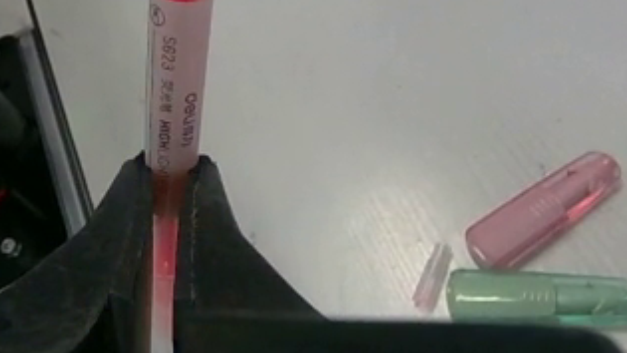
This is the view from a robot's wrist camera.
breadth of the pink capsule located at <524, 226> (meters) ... 0.025
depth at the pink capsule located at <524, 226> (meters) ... 0.383
